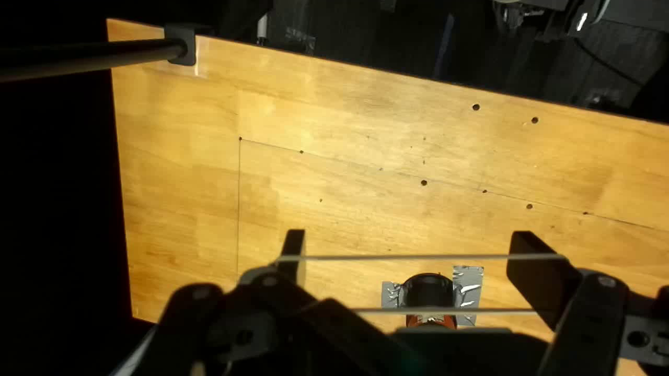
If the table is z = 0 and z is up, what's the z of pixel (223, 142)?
Approximately 0.000 metres
